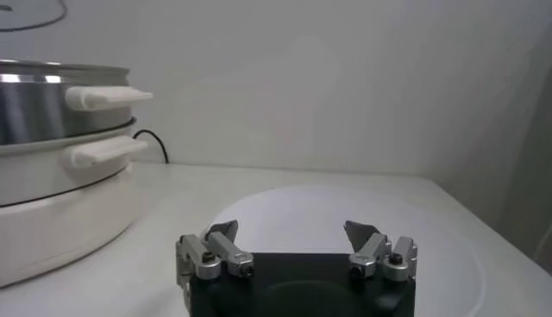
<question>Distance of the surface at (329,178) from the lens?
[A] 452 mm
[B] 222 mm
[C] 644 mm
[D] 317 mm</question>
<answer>[C]</answer>
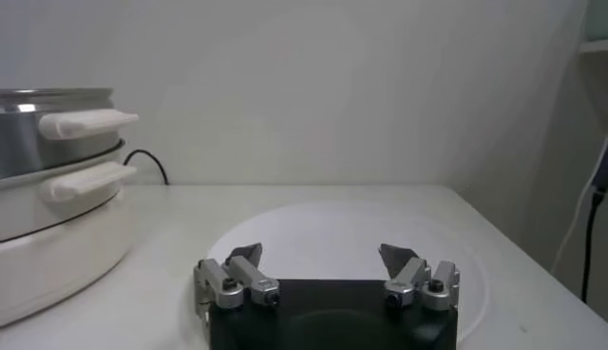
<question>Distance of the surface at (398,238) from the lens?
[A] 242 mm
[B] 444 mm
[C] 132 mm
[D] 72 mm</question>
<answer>[B]</answer>
